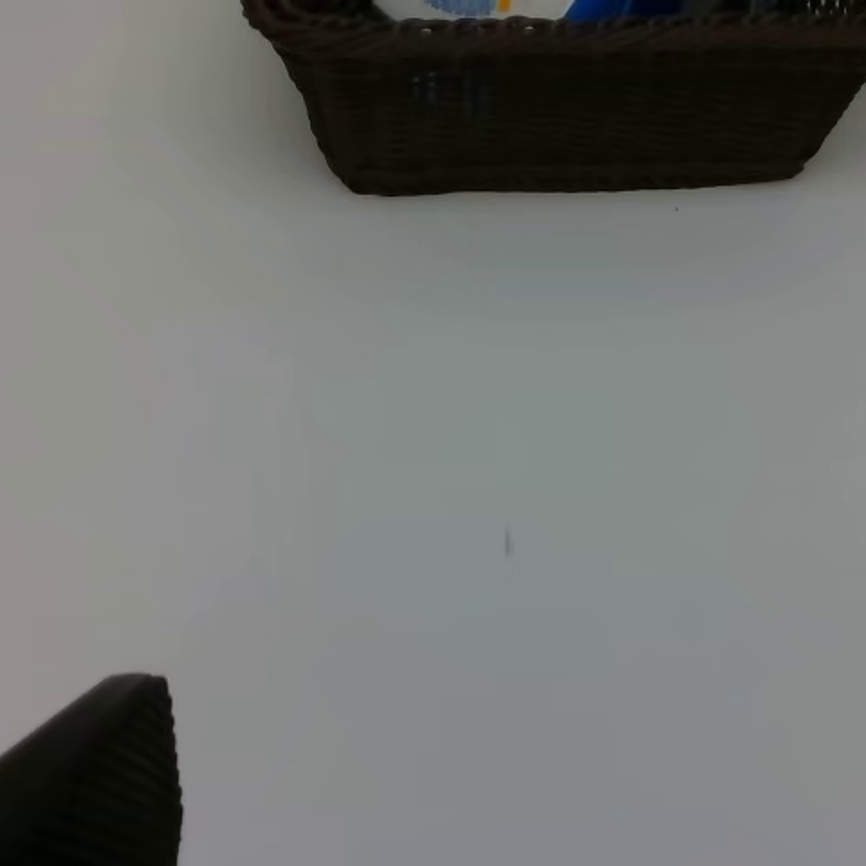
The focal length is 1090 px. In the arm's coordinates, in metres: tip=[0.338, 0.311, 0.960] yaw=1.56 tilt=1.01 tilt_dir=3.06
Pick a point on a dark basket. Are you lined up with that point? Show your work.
Dark basket: at (569, 118)
Going straight down, the gripper lands: below the image
Error right in the image ≈ 0.053 m
Error up in the image ≈ 0.360 m
Image right, in the arm's axes = (cos(yaw), sin(yaw)) = (cos(1.56), sin(1.56)) = (0.011, 1.000)
Image up, in the arm's axes = (-sin(yaw), cos(yaw)) = (-1.000, 0.011)
Move = error right × image right + error up × image up = 0.053 × (0.011, 1.000) + 0.360 × (-1.000, 0.011) = (-0.359, 0.057) m
Goal = tip + move = (0.338, 0.311) + (-0.359, 0.057) = (-0.021, 0.368) m
Distance to move = √((-0.359)² + 0.057²) = 0.363 m
Lined up (within 0.02 m)? 0.363 ≥ 0.02, so no
